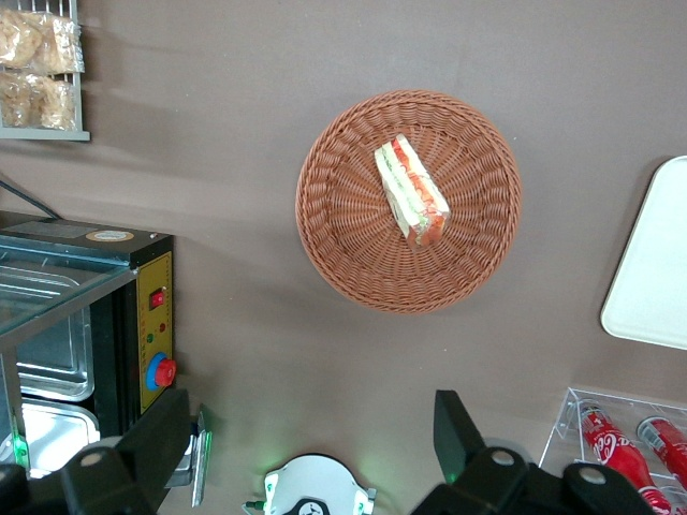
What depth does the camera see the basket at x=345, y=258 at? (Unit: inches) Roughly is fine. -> ~24 inches
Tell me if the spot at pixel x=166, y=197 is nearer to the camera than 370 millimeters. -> no
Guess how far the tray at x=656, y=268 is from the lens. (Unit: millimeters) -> ~589 millimeters
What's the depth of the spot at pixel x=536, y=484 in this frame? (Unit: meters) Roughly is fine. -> ~0.10 meters
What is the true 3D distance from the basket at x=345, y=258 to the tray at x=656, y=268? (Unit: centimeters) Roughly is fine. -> ~44 centimeters
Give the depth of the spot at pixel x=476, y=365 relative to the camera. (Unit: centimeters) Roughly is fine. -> ~66 centimeters
